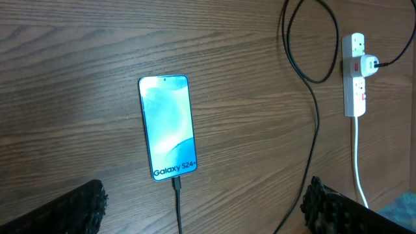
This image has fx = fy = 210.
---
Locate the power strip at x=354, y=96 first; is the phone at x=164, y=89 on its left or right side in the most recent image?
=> Left
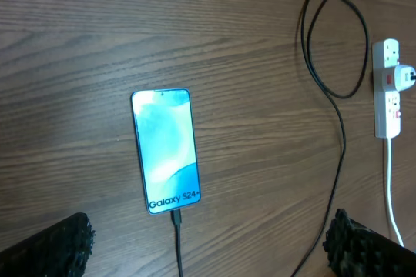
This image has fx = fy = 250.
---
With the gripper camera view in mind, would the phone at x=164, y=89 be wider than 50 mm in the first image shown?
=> Yep
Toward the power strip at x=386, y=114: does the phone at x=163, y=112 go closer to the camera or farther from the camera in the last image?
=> Farther
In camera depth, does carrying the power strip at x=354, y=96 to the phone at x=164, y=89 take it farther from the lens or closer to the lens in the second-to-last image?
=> Closer
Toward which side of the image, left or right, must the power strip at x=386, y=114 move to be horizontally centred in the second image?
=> Left
